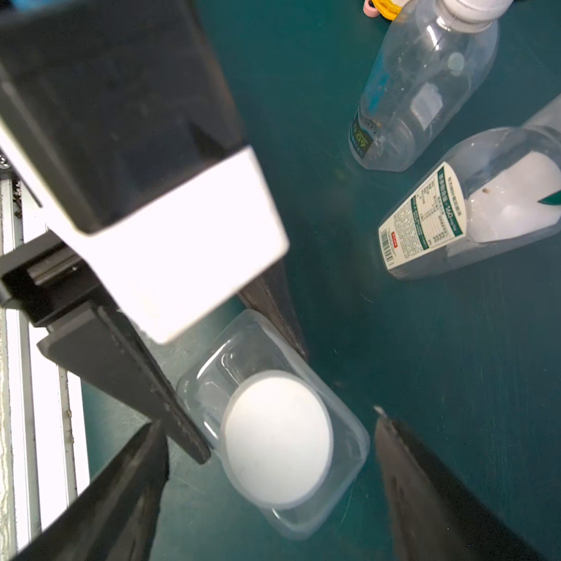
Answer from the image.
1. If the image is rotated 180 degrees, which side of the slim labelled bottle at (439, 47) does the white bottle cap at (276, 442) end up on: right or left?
right
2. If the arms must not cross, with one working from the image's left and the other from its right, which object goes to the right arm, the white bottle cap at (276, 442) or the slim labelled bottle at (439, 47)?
the slim labelled bottle
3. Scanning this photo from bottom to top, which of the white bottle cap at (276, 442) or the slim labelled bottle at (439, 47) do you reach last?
the slim labelled bottle
